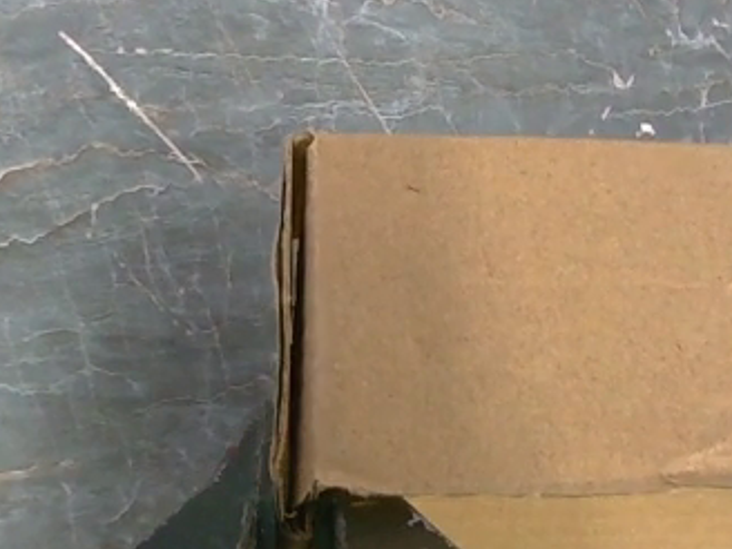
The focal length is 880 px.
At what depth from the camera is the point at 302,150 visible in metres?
0.117

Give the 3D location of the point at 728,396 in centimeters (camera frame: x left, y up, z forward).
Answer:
(-4.2, -1.4, 10.3)

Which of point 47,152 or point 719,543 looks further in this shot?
point 47,152

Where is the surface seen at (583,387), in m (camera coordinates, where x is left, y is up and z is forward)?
(-0.025, -0.013, 0.102)

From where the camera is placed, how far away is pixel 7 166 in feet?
0.939

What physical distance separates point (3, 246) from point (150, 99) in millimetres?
74

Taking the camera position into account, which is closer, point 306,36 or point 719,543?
point 719,543

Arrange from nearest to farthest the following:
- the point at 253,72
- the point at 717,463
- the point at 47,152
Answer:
the point at 717,463, the point at 47,152, the point at 253,72

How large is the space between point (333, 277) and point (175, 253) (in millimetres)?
209

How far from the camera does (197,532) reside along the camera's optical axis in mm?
90

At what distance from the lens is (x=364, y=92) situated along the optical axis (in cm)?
34.8

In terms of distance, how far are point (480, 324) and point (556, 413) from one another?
13 millimetres

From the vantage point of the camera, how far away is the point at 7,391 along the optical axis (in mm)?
275

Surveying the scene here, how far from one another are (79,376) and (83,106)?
0.306 ft

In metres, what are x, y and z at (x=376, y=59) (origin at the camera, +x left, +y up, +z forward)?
(-0.003, 0.085, 0.353)

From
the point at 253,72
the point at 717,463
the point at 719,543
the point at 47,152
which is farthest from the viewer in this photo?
the point at 253,72

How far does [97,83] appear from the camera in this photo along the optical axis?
303mm

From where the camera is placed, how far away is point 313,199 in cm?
11.1

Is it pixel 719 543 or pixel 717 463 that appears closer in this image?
pixel 717 463

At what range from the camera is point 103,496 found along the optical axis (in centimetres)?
28.2

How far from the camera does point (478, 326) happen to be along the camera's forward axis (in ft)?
0.342

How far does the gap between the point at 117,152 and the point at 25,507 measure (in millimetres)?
123
